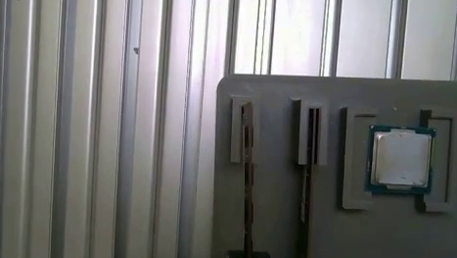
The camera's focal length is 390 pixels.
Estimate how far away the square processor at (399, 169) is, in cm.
21.9
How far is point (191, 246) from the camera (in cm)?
23.7
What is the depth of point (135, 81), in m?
0.23
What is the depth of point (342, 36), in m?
0.23
